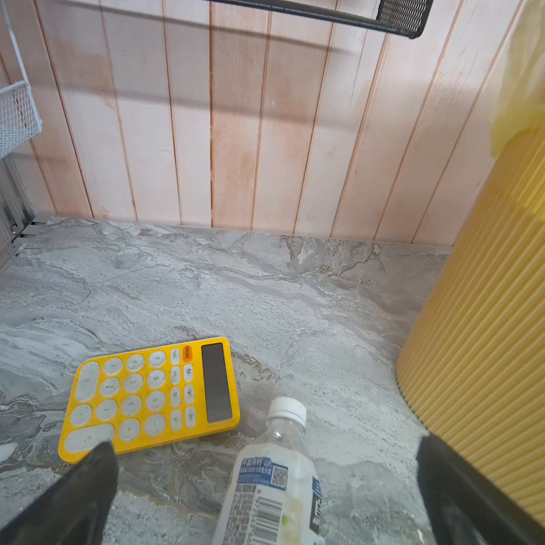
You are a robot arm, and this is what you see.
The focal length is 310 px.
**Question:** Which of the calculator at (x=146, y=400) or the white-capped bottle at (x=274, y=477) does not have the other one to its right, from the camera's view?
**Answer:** The white-capped bottle.

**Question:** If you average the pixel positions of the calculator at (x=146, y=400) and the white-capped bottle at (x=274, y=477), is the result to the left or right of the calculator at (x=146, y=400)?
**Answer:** Right.

